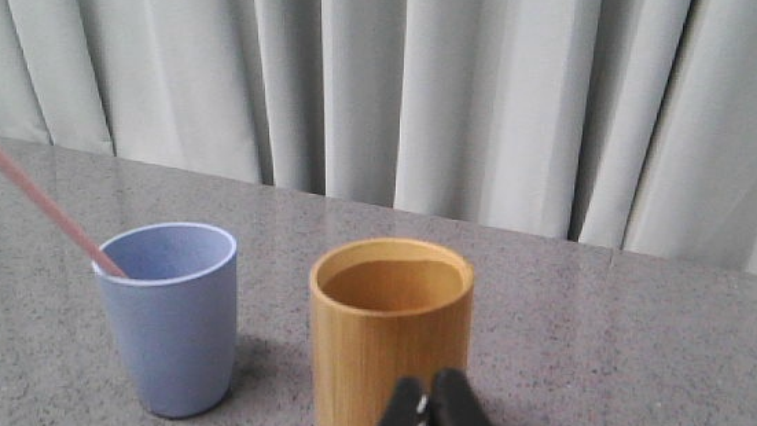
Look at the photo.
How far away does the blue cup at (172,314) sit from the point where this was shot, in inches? approximately 14.6 inches
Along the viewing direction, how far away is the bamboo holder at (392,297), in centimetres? approximately 38.0 centimetres
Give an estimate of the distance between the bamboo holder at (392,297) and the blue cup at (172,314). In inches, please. approximately 4.7 inches
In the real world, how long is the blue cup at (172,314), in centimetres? approximately 11.8 centimetres
